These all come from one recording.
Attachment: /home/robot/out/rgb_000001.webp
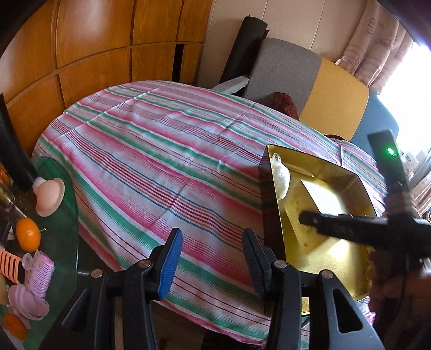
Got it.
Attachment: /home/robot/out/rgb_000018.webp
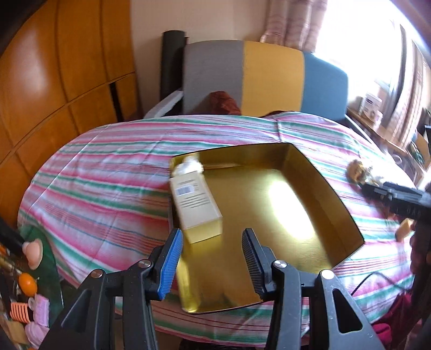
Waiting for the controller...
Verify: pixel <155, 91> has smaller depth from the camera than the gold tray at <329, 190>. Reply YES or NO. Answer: NO
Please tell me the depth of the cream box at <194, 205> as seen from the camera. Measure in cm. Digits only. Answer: 22.7
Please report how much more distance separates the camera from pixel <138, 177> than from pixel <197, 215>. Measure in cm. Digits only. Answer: 13.7
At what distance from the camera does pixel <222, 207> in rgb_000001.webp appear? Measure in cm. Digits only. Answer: 24.3
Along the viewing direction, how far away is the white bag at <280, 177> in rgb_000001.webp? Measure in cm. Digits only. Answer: 22.5
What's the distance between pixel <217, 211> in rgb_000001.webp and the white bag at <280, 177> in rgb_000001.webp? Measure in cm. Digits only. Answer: 10.4
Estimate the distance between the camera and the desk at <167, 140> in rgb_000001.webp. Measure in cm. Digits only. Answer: 32.1
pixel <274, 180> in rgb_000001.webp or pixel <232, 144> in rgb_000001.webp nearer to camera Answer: pixel <274, 180> in rgb_000001.webp
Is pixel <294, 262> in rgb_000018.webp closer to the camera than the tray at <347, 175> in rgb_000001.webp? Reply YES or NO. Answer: YES
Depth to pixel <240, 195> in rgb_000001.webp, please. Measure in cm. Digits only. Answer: 26.3
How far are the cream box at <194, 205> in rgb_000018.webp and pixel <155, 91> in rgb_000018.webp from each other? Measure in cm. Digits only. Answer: 134.8
